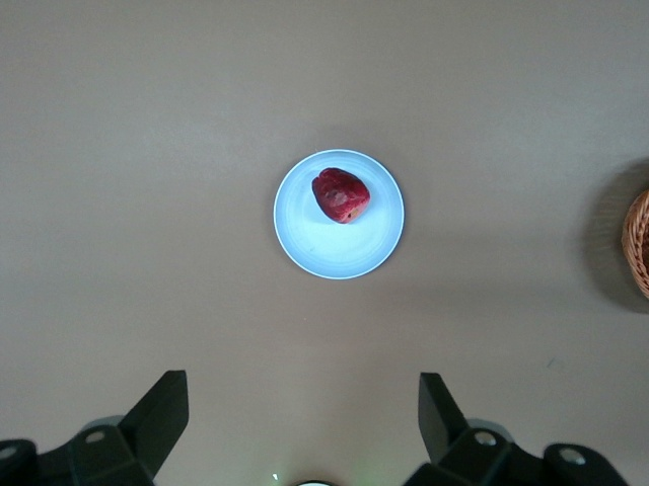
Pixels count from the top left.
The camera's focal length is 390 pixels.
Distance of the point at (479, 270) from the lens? It's 62.7 centimetres away.
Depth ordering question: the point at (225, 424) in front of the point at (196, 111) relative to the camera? no
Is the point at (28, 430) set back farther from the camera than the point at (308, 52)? yes
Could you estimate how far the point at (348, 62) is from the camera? 58.4 centimetres.
